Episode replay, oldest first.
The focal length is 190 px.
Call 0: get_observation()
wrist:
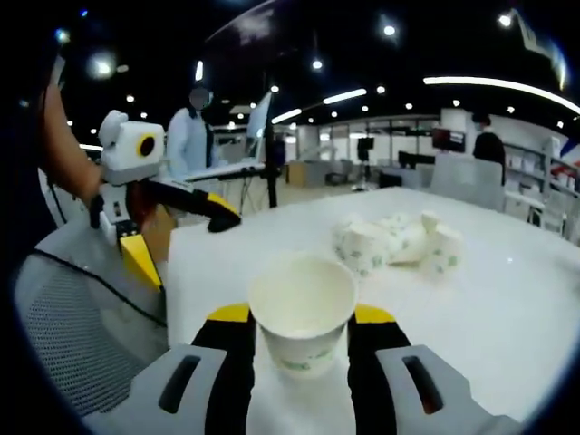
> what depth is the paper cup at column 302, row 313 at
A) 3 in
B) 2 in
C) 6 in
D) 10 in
A
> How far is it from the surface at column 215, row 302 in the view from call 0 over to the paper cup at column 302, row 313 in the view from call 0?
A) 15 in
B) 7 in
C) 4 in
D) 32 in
B
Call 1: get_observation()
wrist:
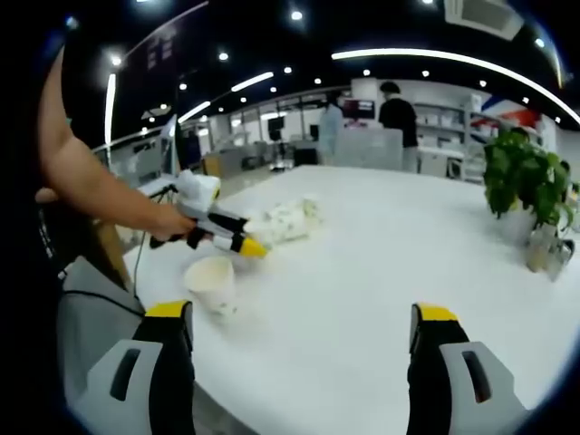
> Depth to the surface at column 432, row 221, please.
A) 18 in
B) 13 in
A
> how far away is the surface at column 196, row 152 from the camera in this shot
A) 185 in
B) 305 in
A
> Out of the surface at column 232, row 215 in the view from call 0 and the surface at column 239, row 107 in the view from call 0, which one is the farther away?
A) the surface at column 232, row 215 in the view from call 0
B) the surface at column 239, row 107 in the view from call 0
B
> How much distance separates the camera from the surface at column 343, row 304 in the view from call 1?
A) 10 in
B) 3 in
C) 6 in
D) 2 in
A
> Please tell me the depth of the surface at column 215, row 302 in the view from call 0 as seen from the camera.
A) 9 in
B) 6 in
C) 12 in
A
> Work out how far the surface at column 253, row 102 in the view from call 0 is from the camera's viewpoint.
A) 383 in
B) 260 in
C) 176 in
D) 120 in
C
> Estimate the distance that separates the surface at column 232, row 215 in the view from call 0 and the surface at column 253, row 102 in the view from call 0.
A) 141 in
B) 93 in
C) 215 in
C
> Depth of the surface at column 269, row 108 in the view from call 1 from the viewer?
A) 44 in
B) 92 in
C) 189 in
C
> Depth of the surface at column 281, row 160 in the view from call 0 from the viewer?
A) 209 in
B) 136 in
A
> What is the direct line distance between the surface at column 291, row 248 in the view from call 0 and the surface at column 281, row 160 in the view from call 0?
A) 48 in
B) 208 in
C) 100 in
B
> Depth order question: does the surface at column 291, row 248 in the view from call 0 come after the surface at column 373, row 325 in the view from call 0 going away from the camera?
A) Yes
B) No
A
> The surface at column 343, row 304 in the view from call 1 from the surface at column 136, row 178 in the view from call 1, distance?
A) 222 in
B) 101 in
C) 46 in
A
